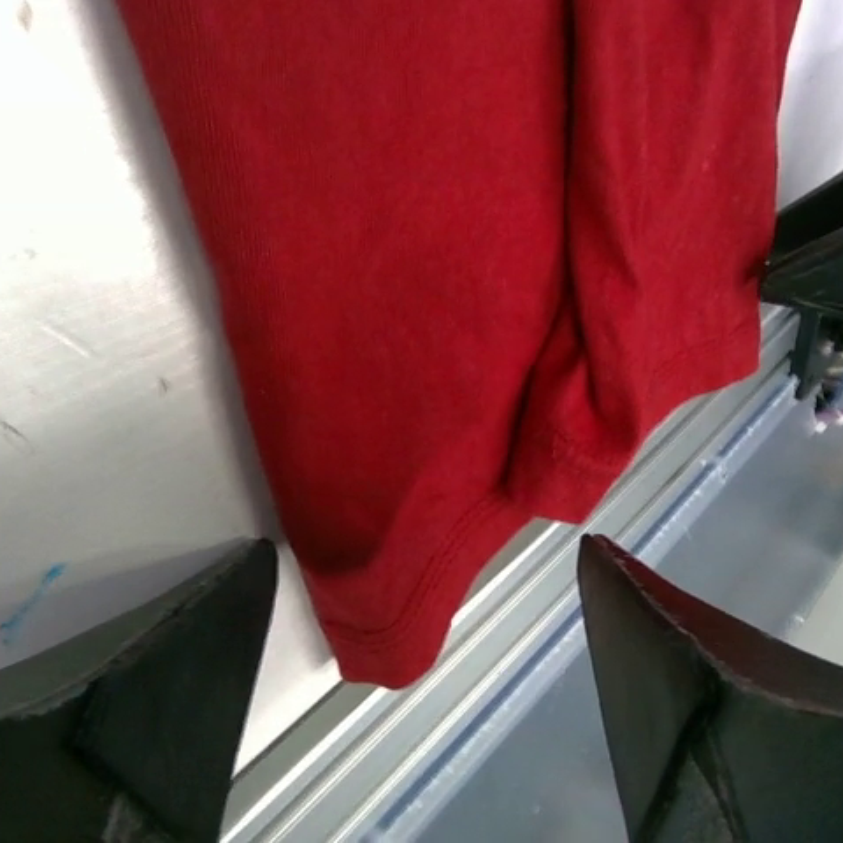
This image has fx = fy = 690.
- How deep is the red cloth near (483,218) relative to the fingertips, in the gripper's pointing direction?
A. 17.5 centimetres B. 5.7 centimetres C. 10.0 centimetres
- B.
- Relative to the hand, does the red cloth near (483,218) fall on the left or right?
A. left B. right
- B.
